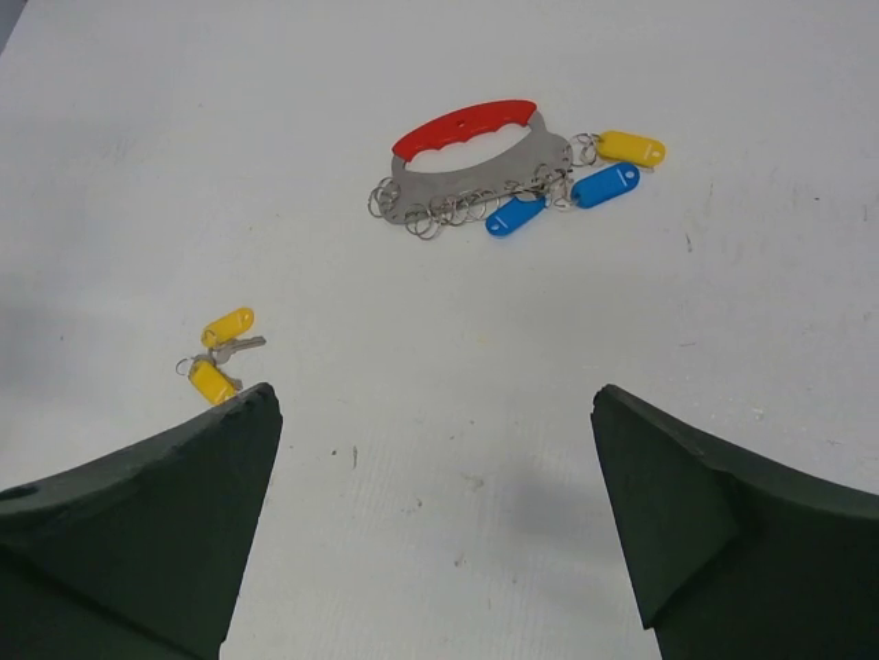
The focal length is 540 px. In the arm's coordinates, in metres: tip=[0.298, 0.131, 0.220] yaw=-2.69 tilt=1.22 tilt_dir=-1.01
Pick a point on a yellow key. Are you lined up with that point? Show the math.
Yellow key: at (646, 151)
Going straight down, the gripper lands at: (533, 462)
Offset right in the picture ≈ 0.091 m
Offset up in the picture ≈ 0.208 m
Picture right, in the arm's axes = (cos(yaw), sin(yaw)) = (cos(-2.69), sin(-2.69)) = (-0.900, -0.436)
Picture up, in the arm's axes = (-sin(yaw), cos(yaw)) = (0.436, -0.900)
Move = offset right × picture right + offset up × picture up = 0.091 × (-0.900, -0.436) + 0.208 × (0.436, -0.900) = (0.009, -0.227) m
New position = tip + move = (0.298, 0.131) + (0.009, -0.227) = (0.307, -0.096) m
Distance to move = √(0.009² + (-0.227)²) = 0.227 m
Lined up (within 0.02 m)? 0.227 ≥ 0.02, so no
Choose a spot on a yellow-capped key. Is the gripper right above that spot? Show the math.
Yellow-capped key: at (206, 377)
Going straight down, the gripper lands at: (533, 462)
Offset right in the picture ≈ -0.250 m
Offset up in the picture ≈ 0.070 m
Picture right, in the arm's axes = (cos(yaw), sin(yaw)) = (cos(-2.69), sin(-2.69)) = (-0.900, -0.436)
Picture up, in the arm's axes = (-sin(yaw), cos(yaw)) = (0.436, -0.900)
Move = offset right × picture right + offset up × picture up = -0.250 × (-0.900, -0.436) + 0.070 × (0.436, -0.900) = (0.256, 0.046) m
New position = tip + move = (0.298, 0.131) + (0.256, 0.046) = (0.554, 0.177) m
Distance to move = √(0.256² + 0.046²) = 0.260 m
Lined up (within 0.02 m)? 0.260 ≥ 0.02, so no
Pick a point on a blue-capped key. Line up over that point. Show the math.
Blue-capped key: at (618, 179)
Going straight down, the gripper lands at: (533, 462)
Offset right in the picture ≈ 0.071 m
Offset up in the picture ≈ 0.189 m
Picture right, in the arm's axes = (cos(yaw), sin(yaw)) = (cos(-2.69), sin(-2.69)) = (-0.900, -0.436)
Picture up, in the arm's axes = (-sin(yaw), cos(yaw)) = (0.436, -0.900)
Move = offset right × picture right + offset up × picture up = 0.071 × (-0.900, -0.436) + 0.189 × (0.436, -0.900) = (0.019, -0.201) m
New position = tip + move = (0.298, 0.131) + (0.019, -0.201) = (0.317, -0.070) m
Distance to move = √(0.019² + (-0.201)²) = 0.202 m
Already lined up (within 0.02 m)? 0.202 ≥ 0.02, so no
